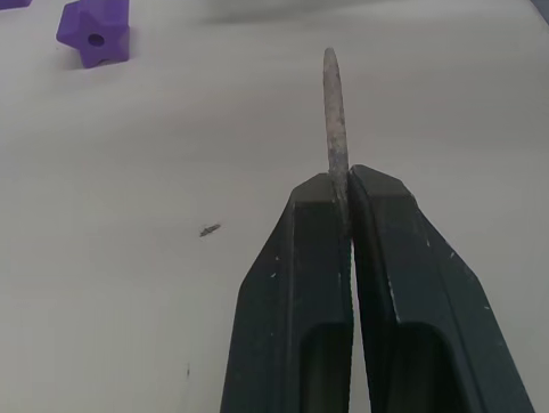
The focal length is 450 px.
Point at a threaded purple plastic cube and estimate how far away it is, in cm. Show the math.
Location: (95, 22)
Edges: (59, 24), (128, 24)
Size in pixels = 128 − 59 = 69 px
Actual size ≈ 3.2 cm
Depth = focal length × actual size ÷ size in pixels = 450 × 3.2 ÷ 69 = 20.9 cm
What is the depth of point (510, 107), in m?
0.188
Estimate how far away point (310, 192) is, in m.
0.085
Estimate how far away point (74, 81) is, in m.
0.218
